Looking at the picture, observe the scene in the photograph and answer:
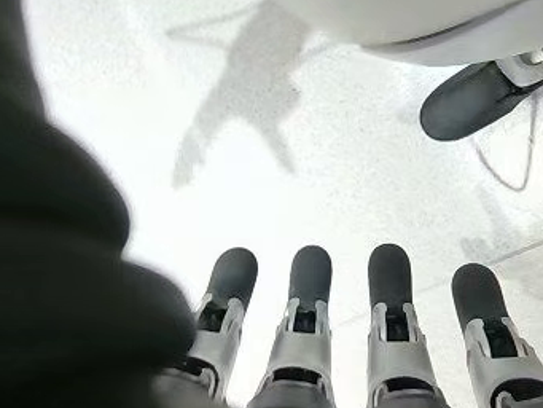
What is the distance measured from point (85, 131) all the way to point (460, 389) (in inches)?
27.03

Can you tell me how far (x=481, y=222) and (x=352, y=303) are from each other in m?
0.205

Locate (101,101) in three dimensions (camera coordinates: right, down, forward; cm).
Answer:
(-25.7, -15.3, 78.1)

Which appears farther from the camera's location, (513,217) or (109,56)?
(109,56)

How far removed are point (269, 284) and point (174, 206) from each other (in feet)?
0.635

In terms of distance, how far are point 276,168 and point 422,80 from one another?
220 millimetres

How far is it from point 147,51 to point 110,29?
0.069 m

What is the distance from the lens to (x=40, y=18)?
0.802 m

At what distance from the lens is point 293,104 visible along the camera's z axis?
0.635 metres

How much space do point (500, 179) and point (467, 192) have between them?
0.038 metres

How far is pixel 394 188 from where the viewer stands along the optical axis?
589mm

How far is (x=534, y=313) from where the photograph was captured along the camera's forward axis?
0.536 m

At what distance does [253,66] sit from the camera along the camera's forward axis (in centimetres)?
65.2

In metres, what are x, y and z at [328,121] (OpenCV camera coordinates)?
(0.074, -0.102, 0.615)

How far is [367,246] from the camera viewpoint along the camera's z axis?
62.1 cm

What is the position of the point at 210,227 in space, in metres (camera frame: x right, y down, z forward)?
(-0.091, 0.036, 0.736)

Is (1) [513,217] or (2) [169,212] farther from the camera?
(2) [169,212]

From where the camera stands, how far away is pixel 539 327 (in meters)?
0.536

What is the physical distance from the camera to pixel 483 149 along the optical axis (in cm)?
53.6

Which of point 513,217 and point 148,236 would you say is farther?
point 148,236

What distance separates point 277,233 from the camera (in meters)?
0.684
